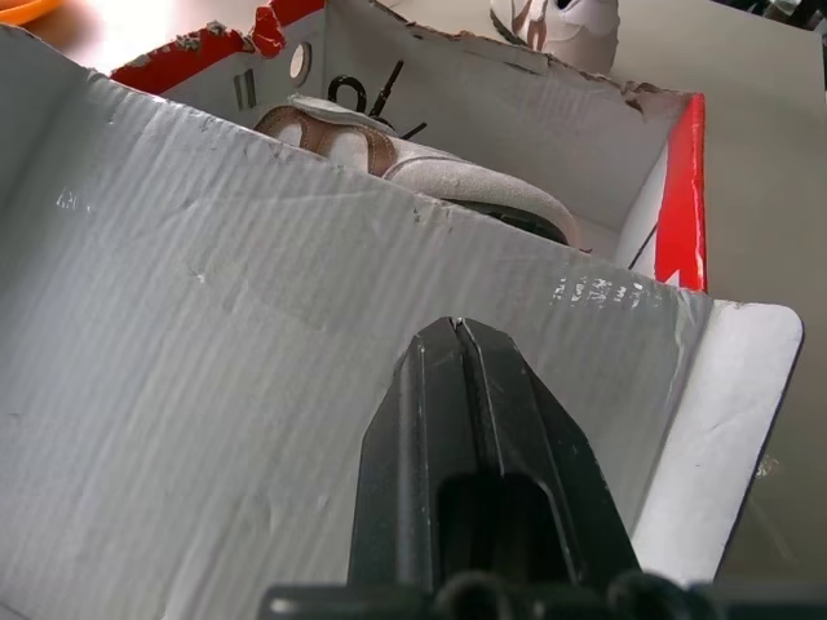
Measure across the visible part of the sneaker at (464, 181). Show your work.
Actual size ~ 10.5 cm
Edge pixels: (274, 110), (577, 224)
Size in the image = sqrt((577 - 274)**2 + (224 - 110)**2) = 324 px
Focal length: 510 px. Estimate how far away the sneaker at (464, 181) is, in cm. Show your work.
Depth = focal length * actual size / size in the image = 510 * 10.5 / 324 = 16.5 cm
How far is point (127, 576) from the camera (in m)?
0.106
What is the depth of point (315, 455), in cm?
10.6
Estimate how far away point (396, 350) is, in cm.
11.3
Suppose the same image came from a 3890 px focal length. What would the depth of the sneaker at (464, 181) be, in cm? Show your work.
Depth = focal length * actual size / size in the image = 3890 * 10.5 / 324 = 126.1 cm
